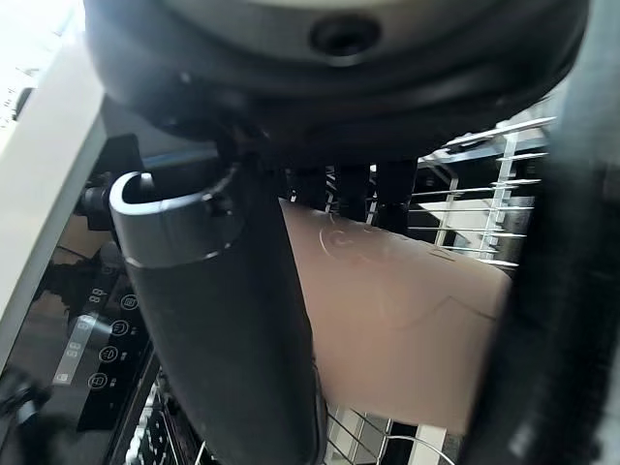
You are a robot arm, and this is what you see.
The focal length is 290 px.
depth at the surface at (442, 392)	9.0 centimeters
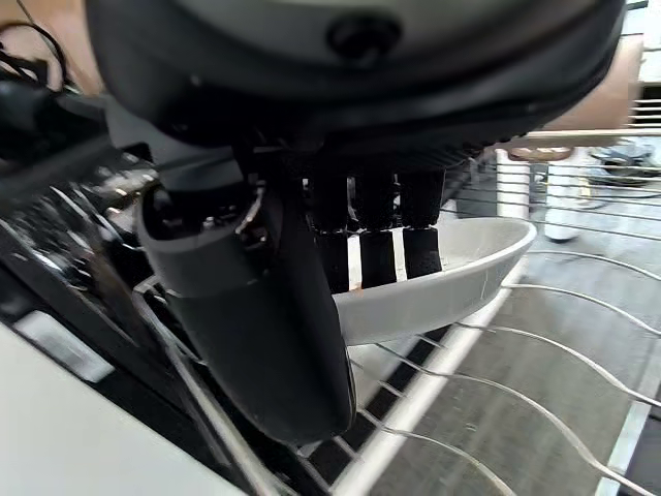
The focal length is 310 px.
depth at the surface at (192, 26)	3.9 centimeters
